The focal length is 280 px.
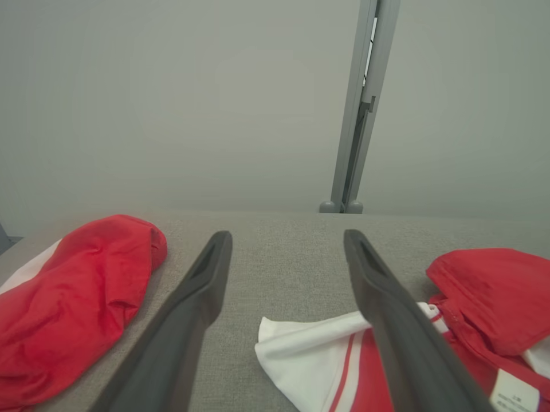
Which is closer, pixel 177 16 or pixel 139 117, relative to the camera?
pixel 177 16

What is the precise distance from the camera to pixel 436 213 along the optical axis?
0.748m

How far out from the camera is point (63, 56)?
599 mm

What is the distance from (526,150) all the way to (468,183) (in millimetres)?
149

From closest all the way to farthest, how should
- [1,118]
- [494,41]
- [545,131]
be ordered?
[494,41] → [545,131] → [1,118]

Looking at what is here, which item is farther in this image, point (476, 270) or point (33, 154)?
point (33, 154)

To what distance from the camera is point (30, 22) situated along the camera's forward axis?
0.569m

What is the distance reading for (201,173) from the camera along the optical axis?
0.717 meters

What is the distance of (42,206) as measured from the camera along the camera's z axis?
31.19 inches

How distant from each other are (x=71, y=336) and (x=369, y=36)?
25.67 inches

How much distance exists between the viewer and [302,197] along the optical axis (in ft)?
2.431

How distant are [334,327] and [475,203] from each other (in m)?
0.715

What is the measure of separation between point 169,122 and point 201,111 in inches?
3.21

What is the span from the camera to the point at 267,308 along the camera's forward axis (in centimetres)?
27.0

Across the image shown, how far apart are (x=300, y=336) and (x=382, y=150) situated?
567mm

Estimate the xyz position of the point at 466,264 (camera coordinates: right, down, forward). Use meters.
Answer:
(0.175, 0.053, 0.243)

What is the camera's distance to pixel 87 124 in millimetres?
669

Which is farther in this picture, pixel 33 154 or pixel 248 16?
pixel 33 154

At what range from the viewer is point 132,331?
0.818 ft

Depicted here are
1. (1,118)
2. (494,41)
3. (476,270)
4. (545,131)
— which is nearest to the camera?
(476,270)

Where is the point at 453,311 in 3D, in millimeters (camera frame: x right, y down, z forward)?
(142, 84, 210)

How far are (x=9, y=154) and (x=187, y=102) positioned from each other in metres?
0.485

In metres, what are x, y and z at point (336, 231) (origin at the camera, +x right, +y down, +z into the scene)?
(0.088, 0.037, 0.402)
